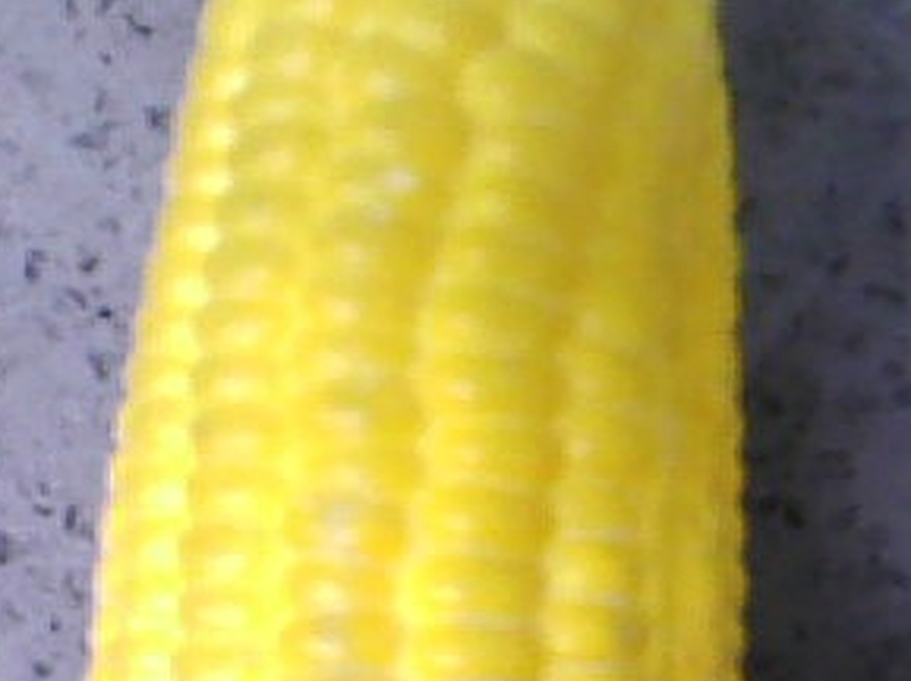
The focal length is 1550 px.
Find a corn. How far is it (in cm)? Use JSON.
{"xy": [417, 480], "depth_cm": 9.2}
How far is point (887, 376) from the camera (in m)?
0.136
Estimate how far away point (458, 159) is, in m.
0.096
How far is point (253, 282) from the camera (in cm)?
9.7
